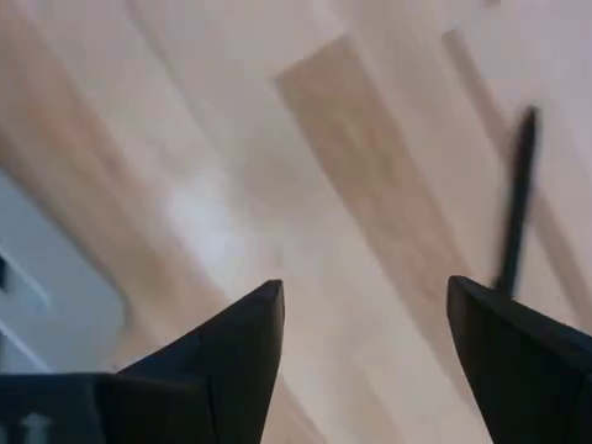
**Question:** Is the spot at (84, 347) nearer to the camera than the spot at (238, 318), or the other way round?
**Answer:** the spot at (238, 318)

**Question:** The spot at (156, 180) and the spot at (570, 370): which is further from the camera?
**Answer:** the spot at (156, 180)

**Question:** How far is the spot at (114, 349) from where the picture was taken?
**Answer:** approx. 24.1 centimeters

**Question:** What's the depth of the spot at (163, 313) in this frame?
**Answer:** approx. 23.9 centimeters

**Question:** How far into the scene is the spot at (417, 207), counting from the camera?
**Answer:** approx. 22.8 centimeters

